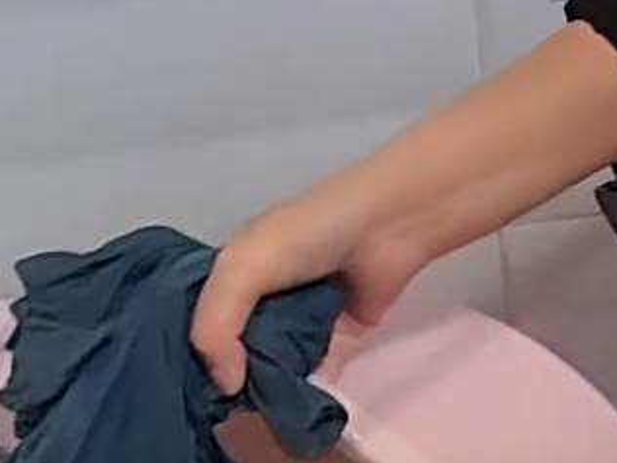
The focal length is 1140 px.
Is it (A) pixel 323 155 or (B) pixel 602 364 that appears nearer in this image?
(A) pixel 323 155

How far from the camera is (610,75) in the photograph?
445 mm

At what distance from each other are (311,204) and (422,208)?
45mm

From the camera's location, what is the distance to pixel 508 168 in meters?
0.459

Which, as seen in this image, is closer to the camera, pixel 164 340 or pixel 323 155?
pixel 164 340

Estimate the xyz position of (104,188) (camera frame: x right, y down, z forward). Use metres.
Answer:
(-0.132, -0.028, 0.772)

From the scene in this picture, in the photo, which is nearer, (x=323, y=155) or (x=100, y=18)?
(x=100, y=18)

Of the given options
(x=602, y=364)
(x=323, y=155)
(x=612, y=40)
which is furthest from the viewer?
(x=602, y=364)

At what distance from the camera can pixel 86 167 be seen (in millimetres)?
752

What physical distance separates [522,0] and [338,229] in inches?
10.84

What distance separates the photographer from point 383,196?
0.463 meters

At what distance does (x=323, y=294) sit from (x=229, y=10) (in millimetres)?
254

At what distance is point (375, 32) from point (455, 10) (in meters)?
0.050

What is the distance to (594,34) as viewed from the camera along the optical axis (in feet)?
1.477

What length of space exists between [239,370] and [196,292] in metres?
0.036

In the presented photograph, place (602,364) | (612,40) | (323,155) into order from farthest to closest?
(602,364), (323,155), (612,40)

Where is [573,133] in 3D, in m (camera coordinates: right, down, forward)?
(0.107, -0.040, 0.453)

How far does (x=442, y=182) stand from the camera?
1.511 ft

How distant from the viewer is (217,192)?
78.2cm

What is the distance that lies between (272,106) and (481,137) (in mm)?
288

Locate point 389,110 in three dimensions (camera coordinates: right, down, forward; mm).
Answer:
(52, -77, 730)

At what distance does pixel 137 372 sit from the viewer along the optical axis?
0.448m

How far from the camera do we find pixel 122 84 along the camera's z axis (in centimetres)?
71.5
